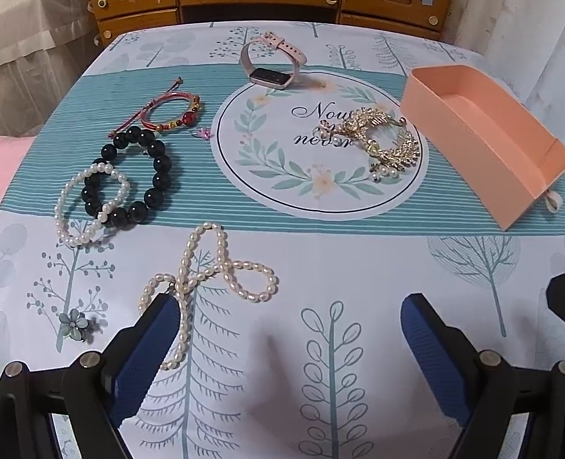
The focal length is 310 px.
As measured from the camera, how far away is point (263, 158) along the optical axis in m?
0.24

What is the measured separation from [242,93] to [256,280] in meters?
0.20

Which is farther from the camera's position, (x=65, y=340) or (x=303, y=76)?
(x=303, y=76)

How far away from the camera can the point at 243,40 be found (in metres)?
0.36

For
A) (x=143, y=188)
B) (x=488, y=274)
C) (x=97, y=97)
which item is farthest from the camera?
(x=97, y=97)

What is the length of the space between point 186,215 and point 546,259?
1.024 feet

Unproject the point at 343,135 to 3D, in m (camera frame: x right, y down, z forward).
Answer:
(0.056, -0.085, 0.263)

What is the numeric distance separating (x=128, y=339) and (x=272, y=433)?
4.34 inches

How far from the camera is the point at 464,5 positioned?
1.854ft

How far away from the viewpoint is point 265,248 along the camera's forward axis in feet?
0.67

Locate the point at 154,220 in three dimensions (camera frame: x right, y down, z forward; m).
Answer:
(-0.095, -0.006, 0.213)

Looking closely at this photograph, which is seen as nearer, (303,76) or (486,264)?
(486,264)

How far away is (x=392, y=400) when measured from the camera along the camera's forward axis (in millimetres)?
153

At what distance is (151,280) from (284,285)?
8.8cm

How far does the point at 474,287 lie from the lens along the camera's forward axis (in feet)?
0.62

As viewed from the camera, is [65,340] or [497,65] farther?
[497,65]

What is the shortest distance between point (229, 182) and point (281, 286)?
9.4 centimetres

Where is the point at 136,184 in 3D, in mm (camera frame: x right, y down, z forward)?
(-121, -35, 230)

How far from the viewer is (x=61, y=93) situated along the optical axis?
0.85 metres

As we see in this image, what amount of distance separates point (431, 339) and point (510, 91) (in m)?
0.47

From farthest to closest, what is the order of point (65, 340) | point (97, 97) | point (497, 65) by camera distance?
1. point (497, 65)
2. point (97, 97)
3. point (65, 340)

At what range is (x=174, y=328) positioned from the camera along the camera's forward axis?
109mm

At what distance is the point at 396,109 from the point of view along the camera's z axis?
0.29m
